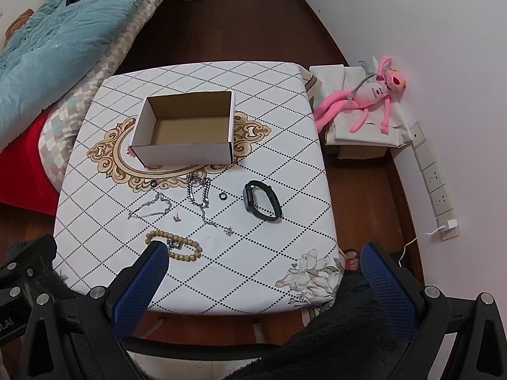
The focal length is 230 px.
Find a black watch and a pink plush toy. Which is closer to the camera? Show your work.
Black watch: pixel (248, 197), depth ≈ 37.3 cm
Pink plush toy: pixel (391, 81), depth ≈ 70.9 cm
Depths: 37.3 < 70.9
Closer to the camera: black watch
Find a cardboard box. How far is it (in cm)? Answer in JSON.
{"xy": [189, 128], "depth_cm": 44.3}
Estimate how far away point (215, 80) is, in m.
0.51
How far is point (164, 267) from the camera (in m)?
0.10
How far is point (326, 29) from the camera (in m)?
1.34
